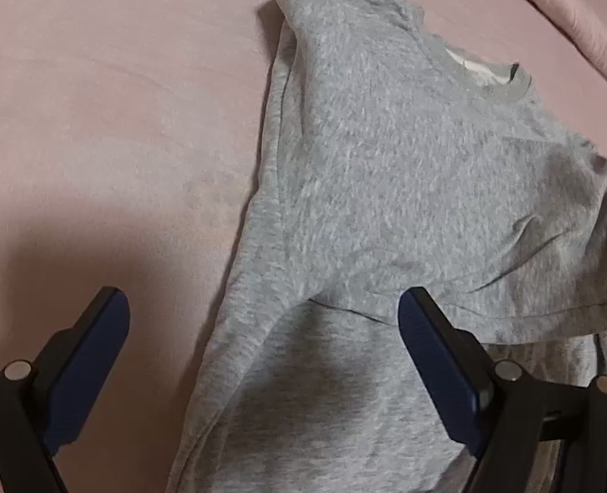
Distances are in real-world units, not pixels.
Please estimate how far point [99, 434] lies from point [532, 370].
25.1 cm
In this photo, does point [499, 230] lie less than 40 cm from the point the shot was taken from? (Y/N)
Y
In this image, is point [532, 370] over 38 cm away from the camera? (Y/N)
N
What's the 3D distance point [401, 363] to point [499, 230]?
10.9 cm
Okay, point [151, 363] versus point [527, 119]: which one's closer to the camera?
Point [151, 363]
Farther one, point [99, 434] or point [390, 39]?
Point [390, 39]
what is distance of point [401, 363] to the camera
18.0 cm
